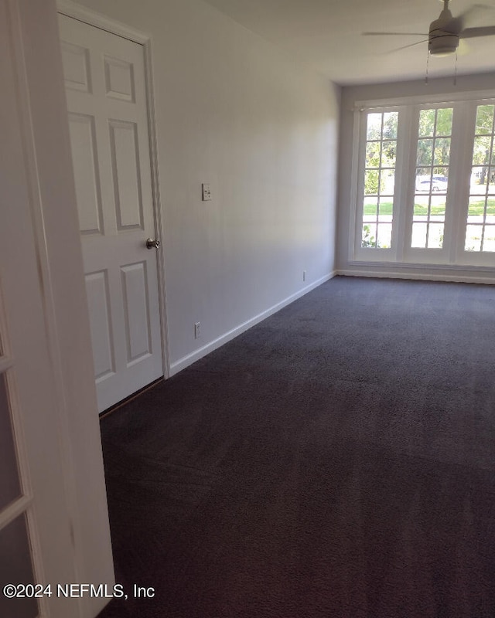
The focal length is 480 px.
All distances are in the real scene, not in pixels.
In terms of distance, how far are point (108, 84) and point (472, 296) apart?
14.9 ft

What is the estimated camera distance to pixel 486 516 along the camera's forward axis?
6.08ft

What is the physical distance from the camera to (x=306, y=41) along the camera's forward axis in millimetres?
4246

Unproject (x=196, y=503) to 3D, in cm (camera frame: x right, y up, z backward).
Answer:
(-21, -79, -196)

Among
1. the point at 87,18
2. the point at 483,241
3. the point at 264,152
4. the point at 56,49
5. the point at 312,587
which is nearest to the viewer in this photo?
the point at 56,49

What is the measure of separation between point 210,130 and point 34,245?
2581 millimetres

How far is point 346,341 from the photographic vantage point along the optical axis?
395cm

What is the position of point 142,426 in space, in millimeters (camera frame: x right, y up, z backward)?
(-565, -631, -2604)

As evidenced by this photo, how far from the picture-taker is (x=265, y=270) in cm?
461

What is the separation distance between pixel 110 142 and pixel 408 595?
2433 millimetres

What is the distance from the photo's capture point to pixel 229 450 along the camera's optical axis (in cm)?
234

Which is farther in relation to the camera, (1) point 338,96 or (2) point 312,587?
(1) point 338,96

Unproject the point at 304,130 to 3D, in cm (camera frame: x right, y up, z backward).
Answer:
(61, 191, -518)

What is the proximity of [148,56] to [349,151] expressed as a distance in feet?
14.0

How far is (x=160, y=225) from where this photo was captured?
3.00m

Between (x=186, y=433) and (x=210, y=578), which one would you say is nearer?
(x=210, y=578)

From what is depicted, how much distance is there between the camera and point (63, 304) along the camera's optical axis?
1243 mm

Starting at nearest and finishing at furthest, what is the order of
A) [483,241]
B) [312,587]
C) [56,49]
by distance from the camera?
1. [56,49]
2. [312,587]
3. [483,241]

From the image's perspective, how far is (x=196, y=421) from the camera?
8.68 feet

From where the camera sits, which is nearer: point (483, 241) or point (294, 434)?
point (294, 434)

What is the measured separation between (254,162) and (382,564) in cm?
333

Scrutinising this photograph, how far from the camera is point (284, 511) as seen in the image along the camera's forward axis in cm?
190

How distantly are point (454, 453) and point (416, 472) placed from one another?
275 millimetres
